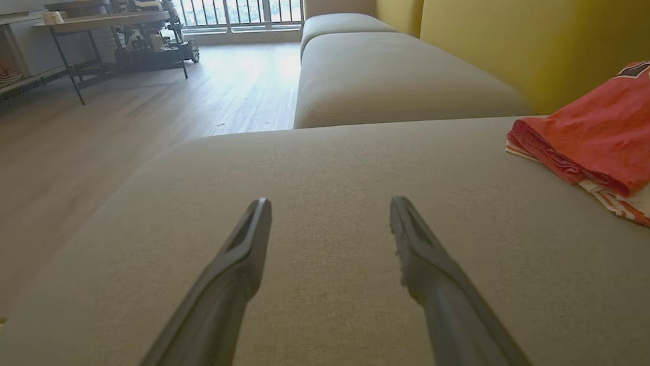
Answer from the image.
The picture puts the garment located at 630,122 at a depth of 11.9 inches.
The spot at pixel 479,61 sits 37.4 inches from the camera.
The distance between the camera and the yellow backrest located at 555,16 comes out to 25.2 inches.
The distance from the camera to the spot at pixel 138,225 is 13.1 inches.
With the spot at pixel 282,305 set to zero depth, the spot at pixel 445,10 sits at 37.0 inches.
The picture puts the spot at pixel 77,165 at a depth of 50.1 inches.
